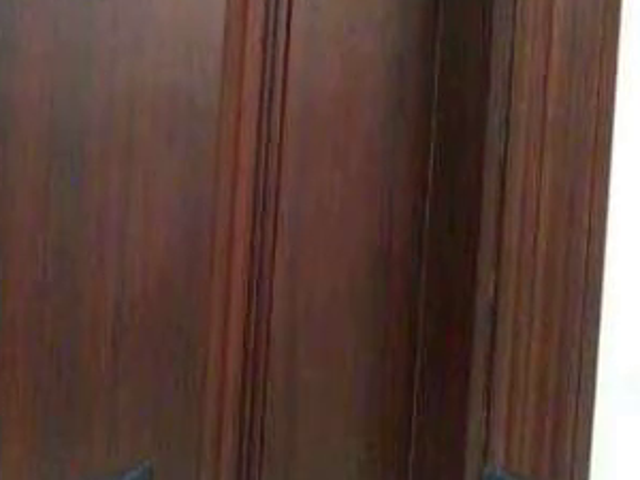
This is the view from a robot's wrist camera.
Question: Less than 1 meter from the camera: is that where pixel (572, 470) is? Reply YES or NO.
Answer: YES

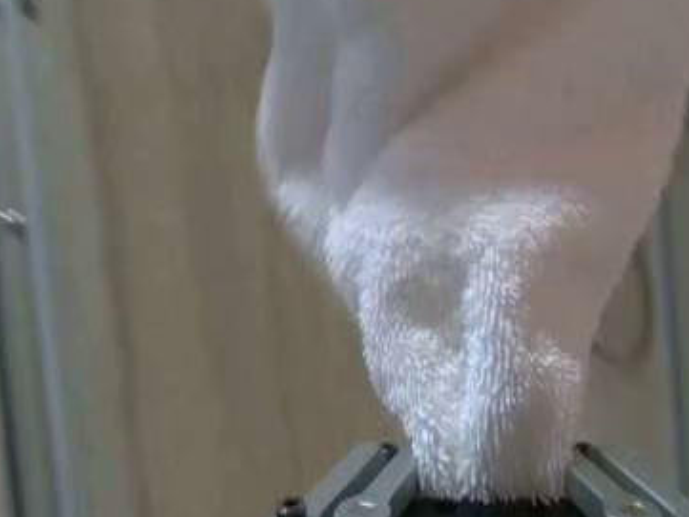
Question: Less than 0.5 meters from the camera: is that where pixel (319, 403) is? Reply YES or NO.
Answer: NO

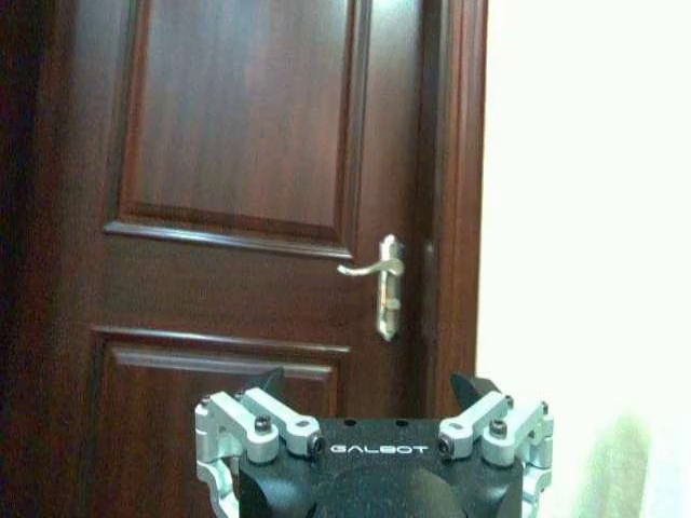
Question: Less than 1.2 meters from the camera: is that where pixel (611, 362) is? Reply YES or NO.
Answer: YES

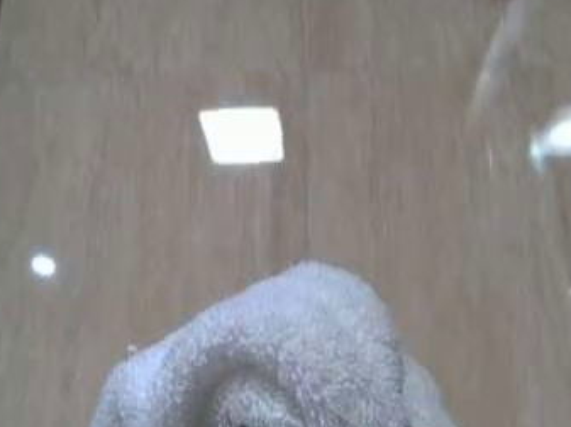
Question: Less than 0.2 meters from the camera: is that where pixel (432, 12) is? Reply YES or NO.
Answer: NO

